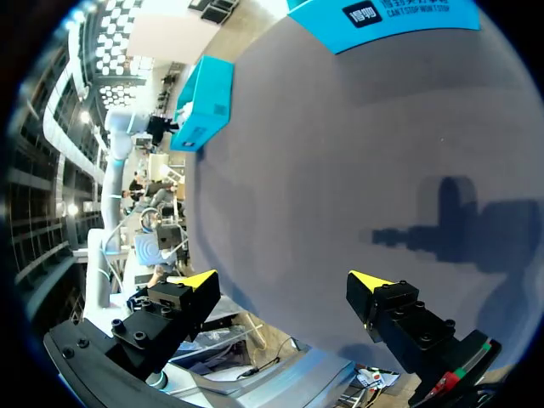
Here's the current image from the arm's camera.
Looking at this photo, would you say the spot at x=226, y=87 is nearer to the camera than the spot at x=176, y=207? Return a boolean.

true

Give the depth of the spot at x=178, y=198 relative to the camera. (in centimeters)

around 214.4 cm

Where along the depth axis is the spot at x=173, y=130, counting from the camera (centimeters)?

around 61.4 cm

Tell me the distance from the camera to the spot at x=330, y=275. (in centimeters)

around 30.5 cm

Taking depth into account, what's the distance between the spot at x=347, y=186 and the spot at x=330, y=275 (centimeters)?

around 16.2 cm

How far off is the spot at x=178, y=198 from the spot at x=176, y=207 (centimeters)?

around 14.4 cm

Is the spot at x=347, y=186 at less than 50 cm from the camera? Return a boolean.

true

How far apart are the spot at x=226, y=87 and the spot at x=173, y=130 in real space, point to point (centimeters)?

around 30.2 cm

